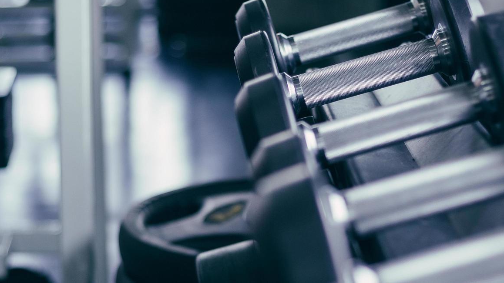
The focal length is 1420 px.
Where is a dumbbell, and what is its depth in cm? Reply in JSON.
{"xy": [490, 167], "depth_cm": 92.5}
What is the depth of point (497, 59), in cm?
100.1
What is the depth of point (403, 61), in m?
1.239
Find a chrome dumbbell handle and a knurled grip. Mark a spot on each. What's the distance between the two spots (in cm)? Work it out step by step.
Chrome dumbbell handle: at (440, 187), depth ≈ 91.2 cm
Knurled grip: at (398, 122), depth ≈ 105.6 cm
Difference across the image ≈ 3.8 cm
Depth difference = 105.6 − 91.2 = 14.4 cm
Total distance = √(difference across the image² + depth difference²) = √(3.8² + 14.4²) = 14.9 cm
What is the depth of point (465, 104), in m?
1.060
